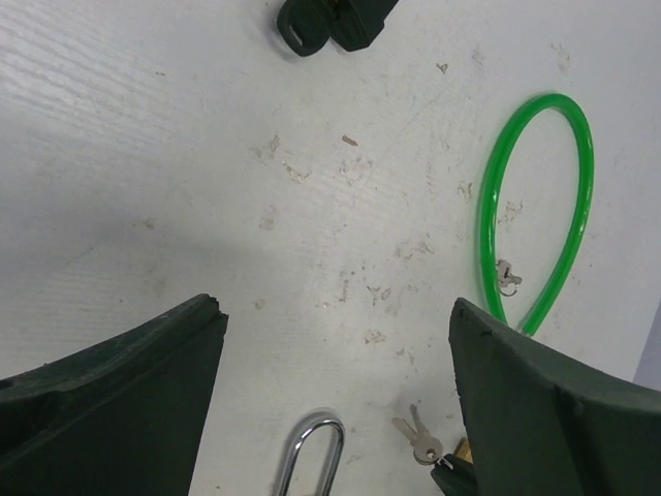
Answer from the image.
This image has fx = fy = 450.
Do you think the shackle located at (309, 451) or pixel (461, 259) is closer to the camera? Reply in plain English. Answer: Should be the shackle located at (309, 451).
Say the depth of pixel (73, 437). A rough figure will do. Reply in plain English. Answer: Pixel (73, 437) sits about 0.07 m away.
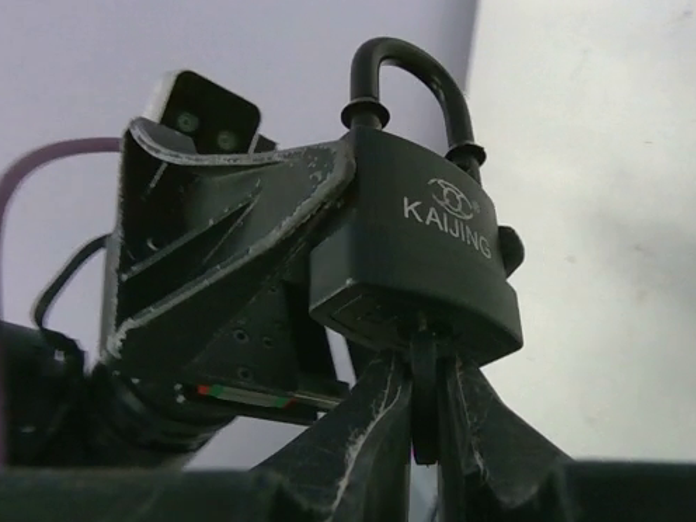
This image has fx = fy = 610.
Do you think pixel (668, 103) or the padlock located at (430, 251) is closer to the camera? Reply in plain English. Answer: Should be the padlock located at (430, 251).
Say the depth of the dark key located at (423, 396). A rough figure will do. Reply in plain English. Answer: The dark key located at (423, 396) sits about 0.13 m away.
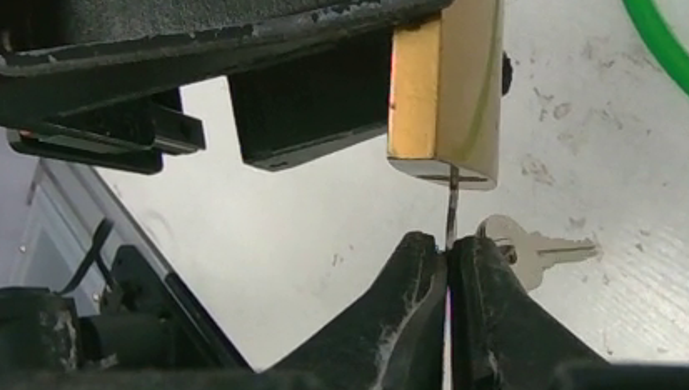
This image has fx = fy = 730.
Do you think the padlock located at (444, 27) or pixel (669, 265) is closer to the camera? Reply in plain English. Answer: Should be the padlock located at (444, 27).
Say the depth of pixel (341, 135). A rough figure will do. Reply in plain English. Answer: Pixel (341, 135) sits about 0.20 m away.
